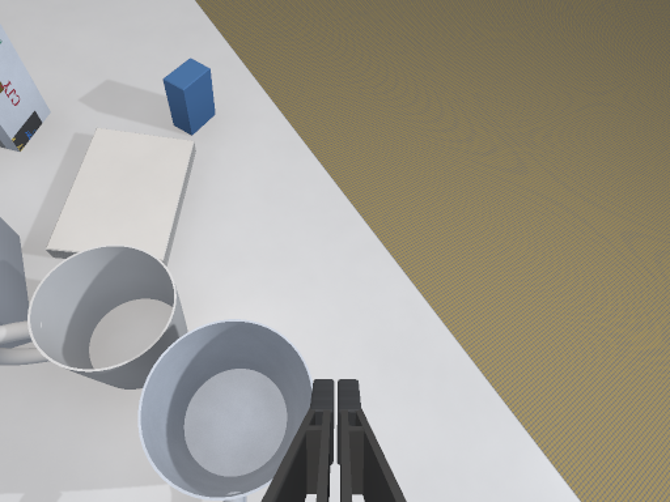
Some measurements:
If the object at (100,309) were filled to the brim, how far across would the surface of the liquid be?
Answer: roughly 7.1 cm
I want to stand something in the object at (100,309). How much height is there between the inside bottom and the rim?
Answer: roughly 7.4 cm
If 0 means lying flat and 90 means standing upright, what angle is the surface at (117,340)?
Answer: roughly 0°
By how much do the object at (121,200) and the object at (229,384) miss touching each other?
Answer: roughly 9.0 cm
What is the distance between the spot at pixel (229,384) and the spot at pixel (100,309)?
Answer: roughly 10.4 cm
